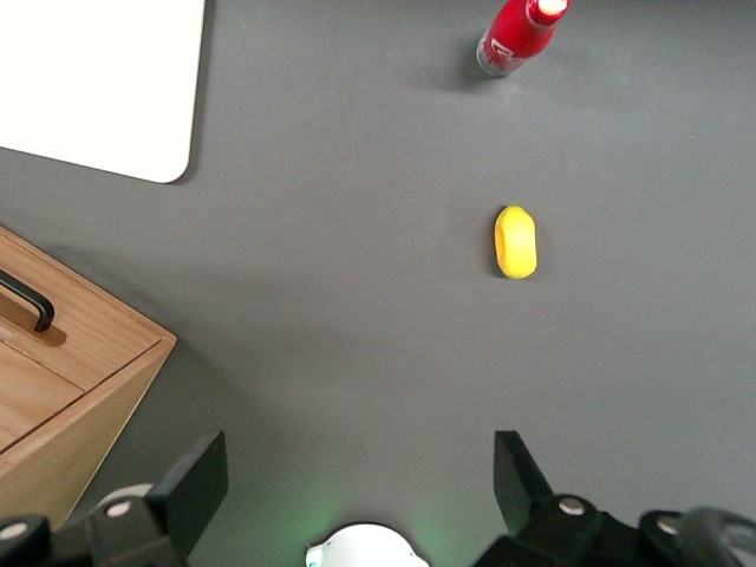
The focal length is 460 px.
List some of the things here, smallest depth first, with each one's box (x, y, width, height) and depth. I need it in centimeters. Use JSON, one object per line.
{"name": "red bottle", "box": [477, 0, 92, 77], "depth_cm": 36.8}
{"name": "wooden drawer cabinet", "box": [0, 228, 175, 299], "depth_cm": 43.3}
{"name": "yellow object", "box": [495, 206, 42, 73], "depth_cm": 51.0}
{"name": "white board", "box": [0, 0, 204, 183], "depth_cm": 51.6}

